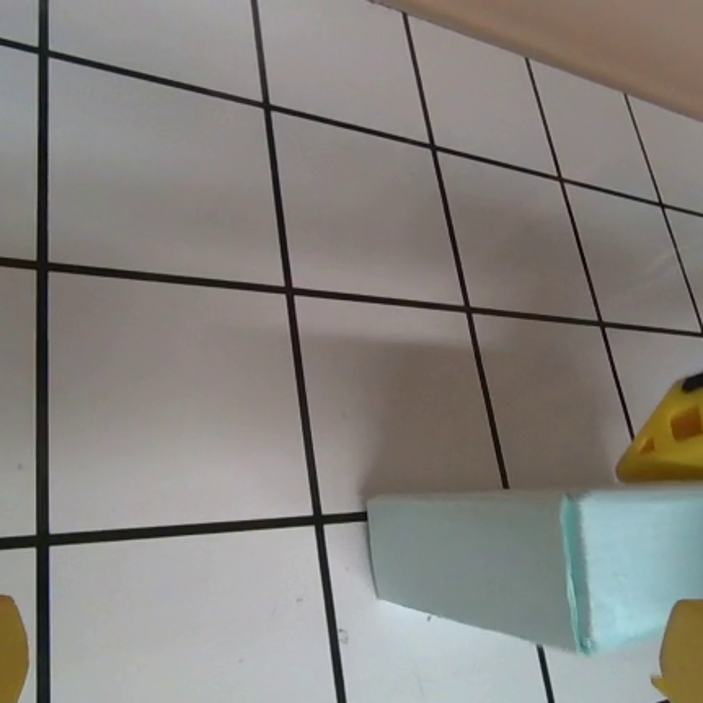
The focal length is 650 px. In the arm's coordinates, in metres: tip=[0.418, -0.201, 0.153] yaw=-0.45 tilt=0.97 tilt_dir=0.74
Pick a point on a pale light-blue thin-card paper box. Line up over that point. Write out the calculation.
Pale light-blue thin-card paper box: at (583, 571)
Where the gripper would land: (134, 654)
Offset right in the picture ≈ 0.091 m
Offset up in the picture ≈ 0.019 m
Picture right, in the arm's axes = (cos(yaw), sin(yaw)) = (cos(-0.45), sin(-0.45)) = (0.900, -0.435)
Picture up, in the arm's axes = (-sin(yaw), cos(yaw)) = (0.435, 0.900)
Move = offset right × picture right + offset up × picture up = 0.091 × (0.900, -0.435) + 0.019 × (0.435, 0.900) = (0.090, -0.022) m
Target = tip + move = (0.418, -0.201) + (0.090, -0.022) = (0.508, -0.223) m
Distance to move = √(0.090² + (-0.022)²) = 0.093 m
Lined up before moving (within 0.02 m)? 0.093 ≥ 0.02, so no
